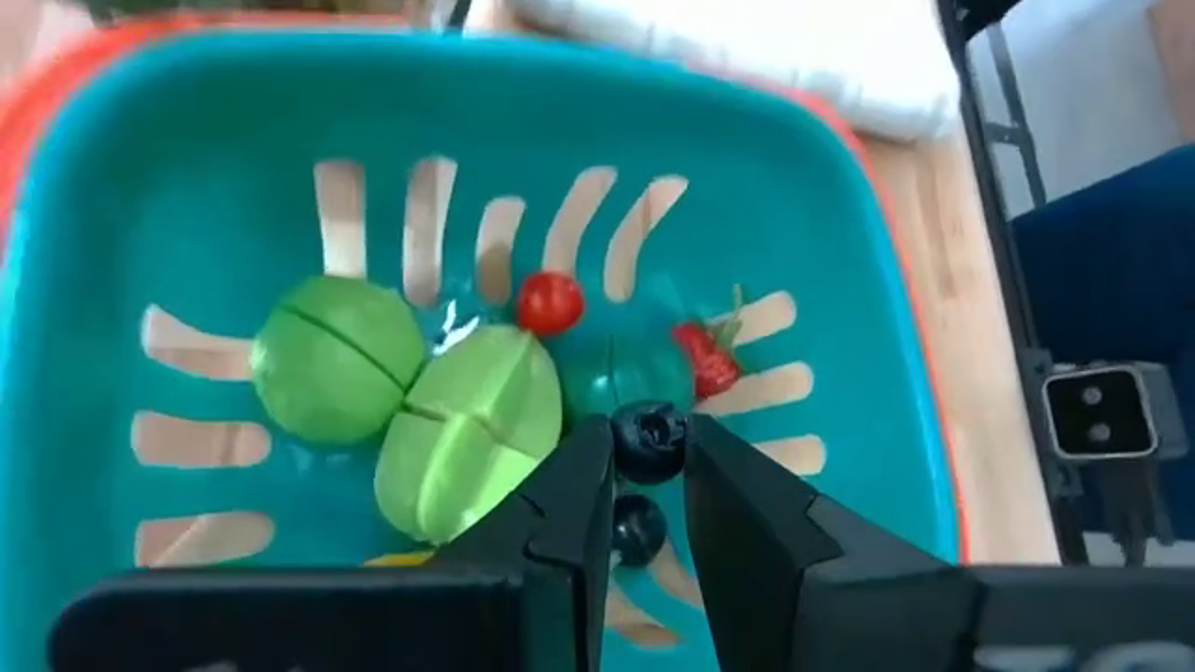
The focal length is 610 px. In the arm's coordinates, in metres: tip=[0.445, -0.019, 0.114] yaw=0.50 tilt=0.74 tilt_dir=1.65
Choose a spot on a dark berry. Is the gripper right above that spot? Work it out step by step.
Dark berry: at (650, 434)
Where the gripper would land: (657, 446)
Gap right in the image ≈ -0.004 m
Gap up in the image ≈ 0.001 m
Image right, in the arm's axes = (cos(yaw), sin(yaw)) = (cos(0.50), sin(0.50)) = (0.878, 0.479)
Image up, in the arm's axes = (-sin(yaw), cos(yaw)) = (-0.479, 0.878)
Move = gap right * image right + gap up * image up = -0.004 * (0.878, 0.479) + 0.001 * (-0.479, 0.878) = (-0.004, -0.001) m
Target = tip + move = (0.445, -0.019) + (-0.004, -0.001) = (0.441, -0.020) m
Distance to move = sqrt((-0.004)^2 + (-0.001)^2) = 0.004 m
Lined up (within 0.02 m)? 0.004 < 0.02, so yes
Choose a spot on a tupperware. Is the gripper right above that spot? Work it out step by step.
Tupperware: at (897, 280)
Where the gripper would land: (657, 446)
Gap right in the image ≈ 0.101 m
Gap up in the image ≈ 0.061 m
Image right, in the arm's axes = (cos(yaw), sin(yaw)) = (cos(0.50), sin(0.50)) = (0.878, 0.479)
Image up, in the arm's axes = (-sin(yaw), cos(yaw)) = (-0.479, 0.878)
Move = gap right * image right + gap up * image up = 0.101 * (0.878, 0.479) + 0.061 * (-0.479, 0.878) = (0.059, 0.102) m
Target = tip + move = (0.445, -0.019) + (0.059, 0.102) = (0.504, 0.083) m
Distance to move = sqrt(0.059^2 + 0.102^2) = 0.118 m
Lined up (within 0.02 m)? 0.118 >= 0.02, so no
